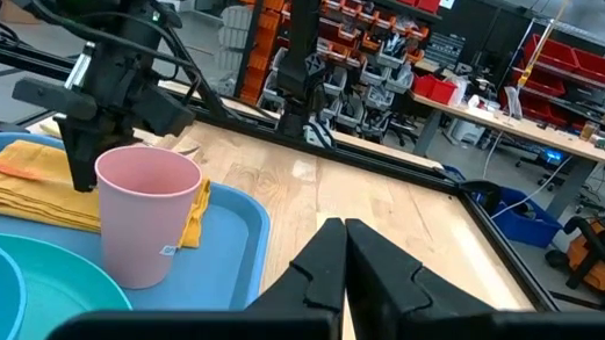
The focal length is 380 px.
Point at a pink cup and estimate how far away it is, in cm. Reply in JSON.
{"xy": [149, 178], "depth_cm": 34.3}
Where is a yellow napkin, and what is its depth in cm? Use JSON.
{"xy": [43, 201], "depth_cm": 37.1}
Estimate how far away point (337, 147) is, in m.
0.761
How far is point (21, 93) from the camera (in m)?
0.289
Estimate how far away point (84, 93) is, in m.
0.345
